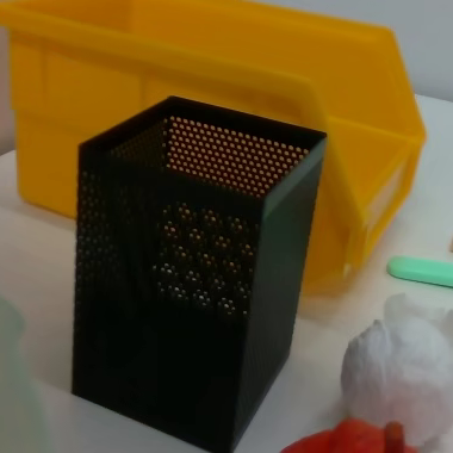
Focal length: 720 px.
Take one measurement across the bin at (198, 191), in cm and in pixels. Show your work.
Actual size ≈ 12.8 cm
Edges: (154, 426), (209, 106)
Size in pixels = √((209 − 154)² + (426 − 106)²) = 325 px
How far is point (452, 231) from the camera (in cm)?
46.5
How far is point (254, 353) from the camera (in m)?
0.266
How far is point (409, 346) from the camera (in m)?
0.275
